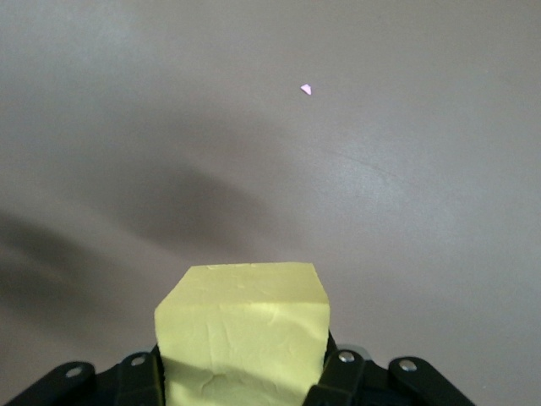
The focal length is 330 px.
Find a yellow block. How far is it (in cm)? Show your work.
Pixel: (243, 329)
Endpoints: (156, 334), (327, 334)
Apparent size = 327 - 156 = 171 px
Physical size ≈ 6.1 cm
Distance from the camera = focal length · physical size / apparent size = 330 · 6.1 / 171 = 11.8 cm
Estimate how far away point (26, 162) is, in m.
0.312
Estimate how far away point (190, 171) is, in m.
0.311
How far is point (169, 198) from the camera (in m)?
0.315
